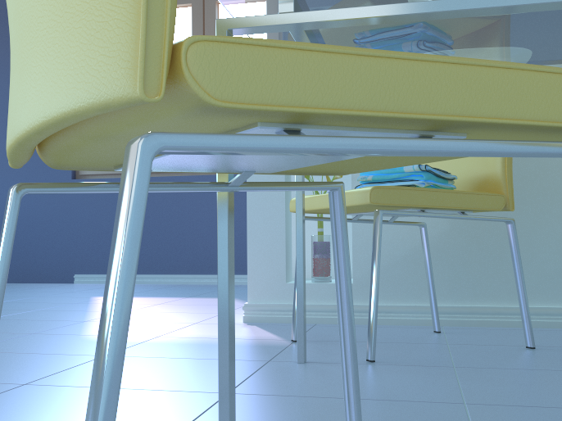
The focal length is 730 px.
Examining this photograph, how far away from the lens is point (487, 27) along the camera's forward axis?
1117 millimetres

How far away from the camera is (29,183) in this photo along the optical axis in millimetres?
668

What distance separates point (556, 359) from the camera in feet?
5.32

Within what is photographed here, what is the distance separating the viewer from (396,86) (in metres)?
0.46

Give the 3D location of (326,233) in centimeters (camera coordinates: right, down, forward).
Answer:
(17, 9, 271)

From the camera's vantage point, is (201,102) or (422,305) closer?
(201,102)

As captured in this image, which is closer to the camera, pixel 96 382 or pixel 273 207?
pixel 96 382

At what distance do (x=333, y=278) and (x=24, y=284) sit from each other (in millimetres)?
2870

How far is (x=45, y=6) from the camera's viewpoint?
0.49 meters

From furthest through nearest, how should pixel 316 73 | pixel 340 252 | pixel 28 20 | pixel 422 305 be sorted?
pixel 422 305 > pixel 340 252 > pixel 28 20 > pixel 316 73

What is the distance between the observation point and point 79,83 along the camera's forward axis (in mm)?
424

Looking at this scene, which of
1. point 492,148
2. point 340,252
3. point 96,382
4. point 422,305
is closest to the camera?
point 96,382

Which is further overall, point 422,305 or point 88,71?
point 422,305

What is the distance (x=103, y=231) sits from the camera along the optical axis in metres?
4.84

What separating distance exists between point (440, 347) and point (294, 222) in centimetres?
104

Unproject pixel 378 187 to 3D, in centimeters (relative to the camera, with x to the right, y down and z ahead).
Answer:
(21, -5, 159)

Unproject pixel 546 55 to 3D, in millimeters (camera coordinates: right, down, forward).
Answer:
(458, -268, 1291)

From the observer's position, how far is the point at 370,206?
164cm

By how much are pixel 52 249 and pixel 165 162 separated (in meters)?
4.52

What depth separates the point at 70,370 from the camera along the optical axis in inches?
57.4

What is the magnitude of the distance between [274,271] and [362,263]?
0.29 m

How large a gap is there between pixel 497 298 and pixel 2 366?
145cm

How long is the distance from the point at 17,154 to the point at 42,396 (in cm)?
73
